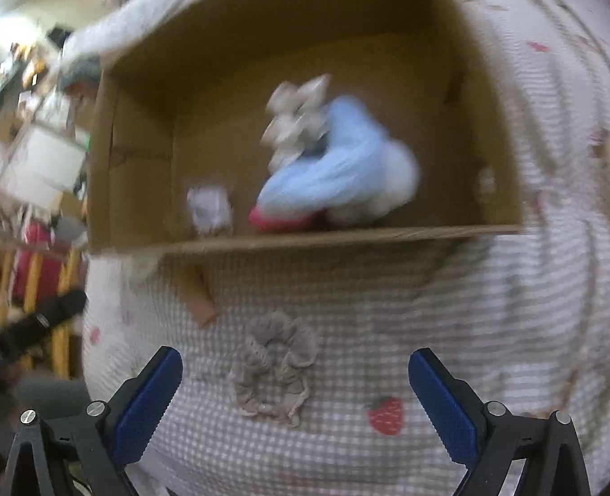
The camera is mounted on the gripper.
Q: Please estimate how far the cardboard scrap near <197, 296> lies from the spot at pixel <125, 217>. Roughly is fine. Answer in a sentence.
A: Between the cardboard scrap near <197, 296> and the spot at pixel <125, 217>, the distance is 4 inches.
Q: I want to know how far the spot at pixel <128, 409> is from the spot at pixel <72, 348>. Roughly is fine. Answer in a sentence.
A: distance from the spot at pixel <128, 409> to the spot at pixel <72, 348> is roughly 64 inches
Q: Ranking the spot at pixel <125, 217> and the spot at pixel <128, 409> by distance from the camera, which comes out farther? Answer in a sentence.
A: Between the spot at pixel <125, 217> and the spot at pixel <128, 409>, the object deeper in the scene is the spot at pixel <125, 217>.
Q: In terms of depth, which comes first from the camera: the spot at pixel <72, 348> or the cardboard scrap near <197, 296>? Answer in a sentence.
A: Looking at the spot at pixel <72, 348> and the cardboard scrap near <197, 296>, what sits nearer the lens is the cardboard scrap near <197, 296>.
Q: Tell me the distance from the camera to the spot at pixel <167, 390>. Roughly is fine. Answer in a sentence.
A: Relative to the camera, the spot at pixel <167, 390> sits at a depth of 3 inches.
